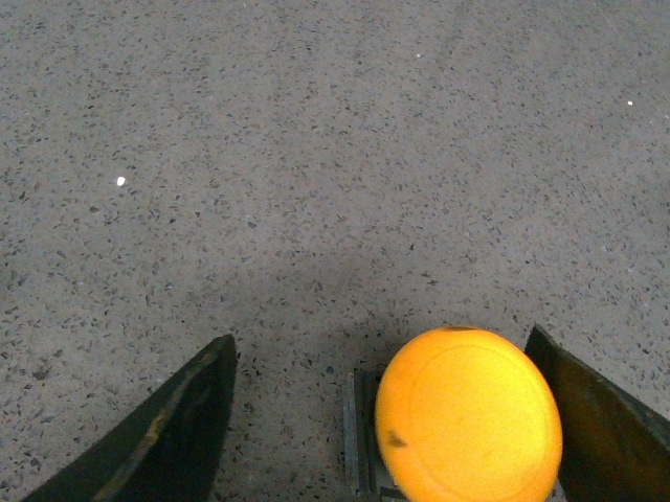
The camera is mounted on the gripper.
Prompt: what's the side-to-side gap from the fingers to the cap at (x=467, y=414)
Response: 16 mm right

